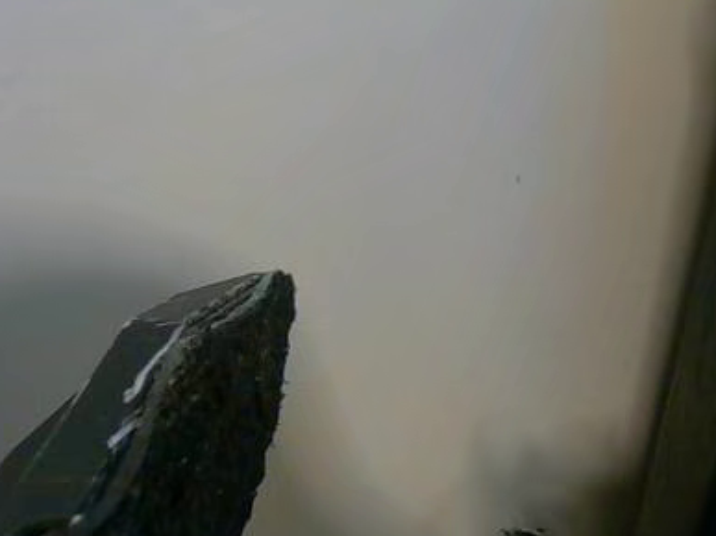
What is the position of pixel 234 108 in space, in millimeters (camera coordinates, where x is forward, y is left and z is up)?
(302, 48, 63)

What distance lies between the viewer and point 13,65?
0.278 metres

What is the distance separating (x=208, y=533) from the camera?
87mm

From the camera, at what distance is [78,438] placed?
7.2 centimetres

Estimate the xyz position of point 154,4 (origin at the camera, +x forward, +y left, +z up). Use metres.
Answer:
(0.268, 0.071, 0.093)

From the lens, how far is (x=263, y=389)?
0.101 m

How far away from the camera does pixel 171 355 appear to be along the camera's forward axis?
0.079 meters

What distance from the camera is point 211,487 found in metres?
0.087

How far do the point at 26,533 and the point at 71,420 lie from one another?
11 mm

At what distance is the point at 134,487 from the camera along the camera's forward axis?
2.73 inches

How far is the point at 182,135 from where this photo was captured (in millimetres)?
307

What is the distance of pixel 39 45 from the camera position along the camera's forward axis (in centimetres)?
27.4

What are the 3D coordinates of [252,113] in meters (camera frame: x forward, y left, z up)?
(0.304, 0.041, 0.062)
